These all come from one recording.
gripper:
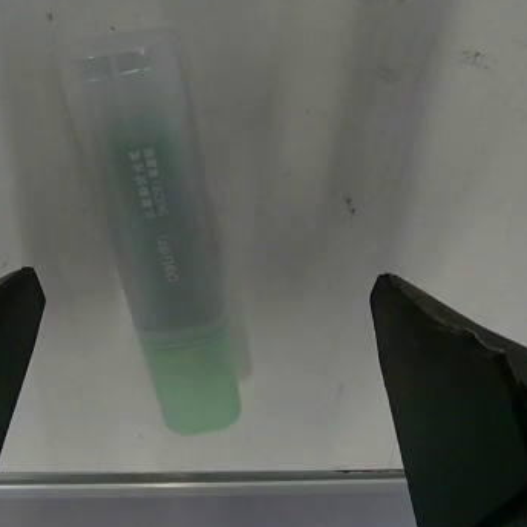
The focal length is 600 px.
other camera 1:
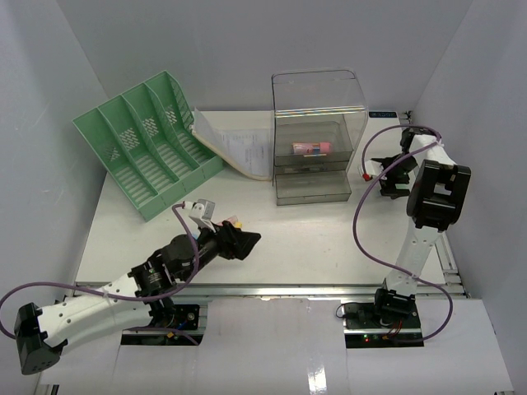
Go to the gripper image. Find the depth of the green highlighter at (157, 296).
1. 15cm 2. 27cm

1

